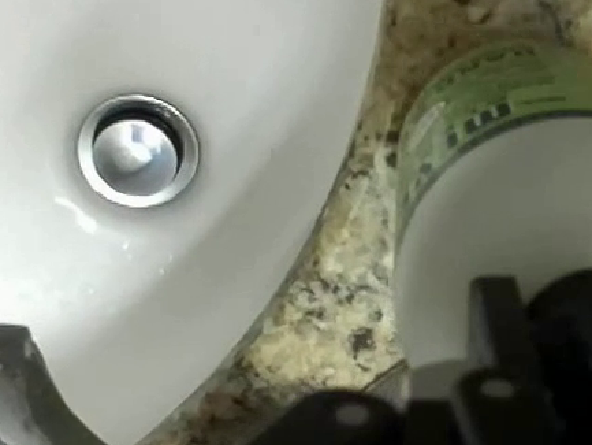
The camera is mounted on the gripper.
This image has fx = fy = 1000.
How far back from the lens is point (205, 100)? No need to be exact.
Roughly 31cm
Estimate the distance that separates point (0, 388) and point (537, 134). No need to be exact.
Roughly 14cm
Is the separation between point (537, 134) and the camera under 10cm?
No
Point (334, 440) is how far from the camera? No need to be exact.
Roughly 11cm
When you look at this picture and think about how far things are from the camera, which would you say is nearer, point (364, 18) or point (565, 269)?
Point (565, 269)
Does point (0, 388) lie farther from the camera than point (434, 275)?
Yes
Tell me the distance between point (434, 275) and point (205, 100). No need to be exact.
Roughly 14cm
